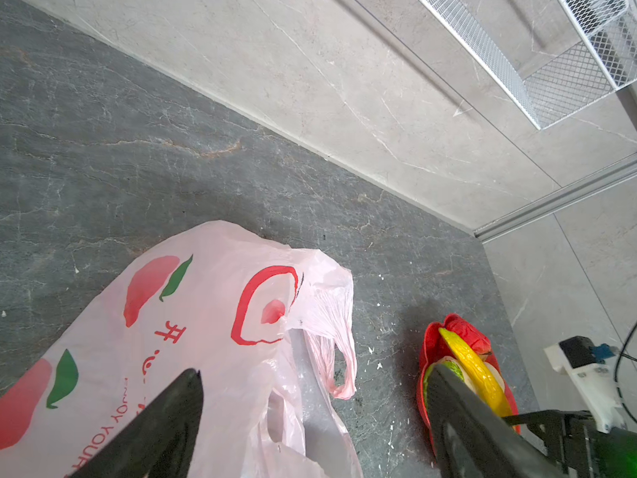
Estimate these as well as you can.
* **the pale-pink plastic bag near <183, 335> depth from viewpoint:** 18.1 cm
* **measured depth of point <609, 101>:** 52.4 cm
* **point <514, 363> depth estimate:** 67.9 cm
